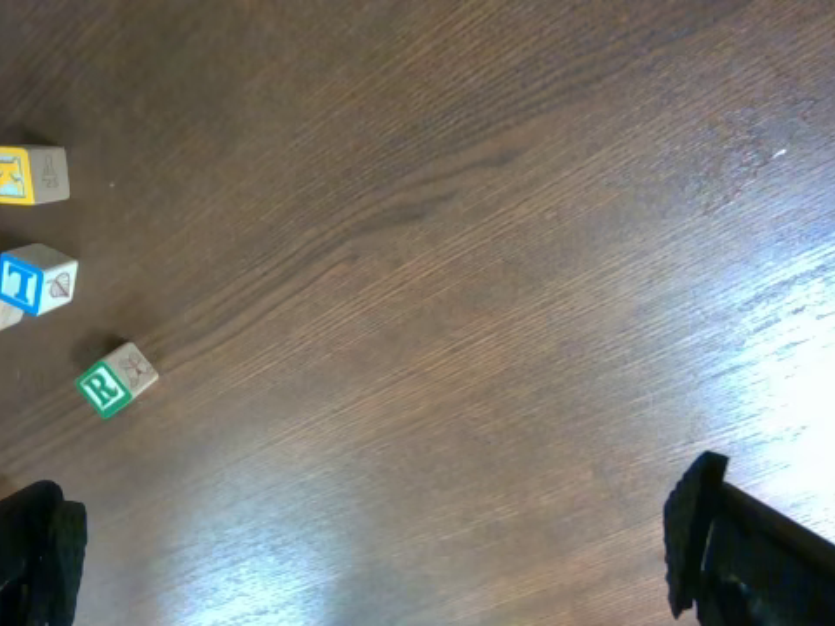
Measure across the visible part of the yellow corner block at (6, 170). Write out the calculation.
Physical size ≈ 3.1 cm
Endpoints: (3, 147), (12, 204)
Apparent size = √((12 - 3)² + (204 - 147)²) = 58 px
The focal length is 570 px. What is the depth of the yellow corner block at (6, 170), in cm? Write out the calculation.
Distance from the camera = focal length · physical size / apparent size = 570 · 3.1 / 58 = 30.5 cm
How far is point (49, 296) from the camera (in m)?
0.337
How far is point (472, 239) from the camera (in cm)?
29.3
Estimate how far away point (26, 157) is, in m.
0.302
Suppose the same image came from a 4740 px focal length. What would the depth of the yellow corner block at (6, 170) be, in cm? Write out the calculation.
Distance from the camera = focal length · physical size / apparent size = 4740 · 3.1 / 58 = 253.3 cm
